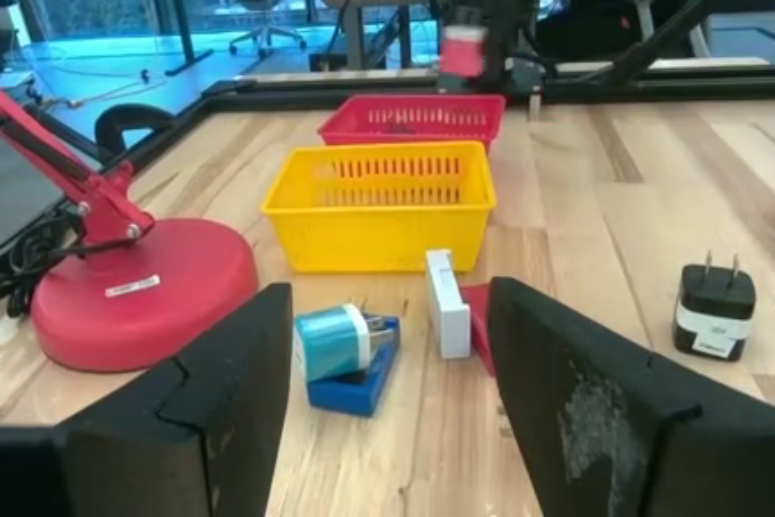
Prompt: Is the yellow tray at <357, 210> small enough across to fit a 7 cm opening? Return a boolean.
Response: False

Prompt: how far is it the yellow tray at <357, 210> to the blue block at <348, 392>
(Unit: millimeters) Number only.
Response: 119

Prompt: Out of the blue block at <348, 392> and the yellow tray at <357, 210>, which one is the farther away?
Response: yellow tray

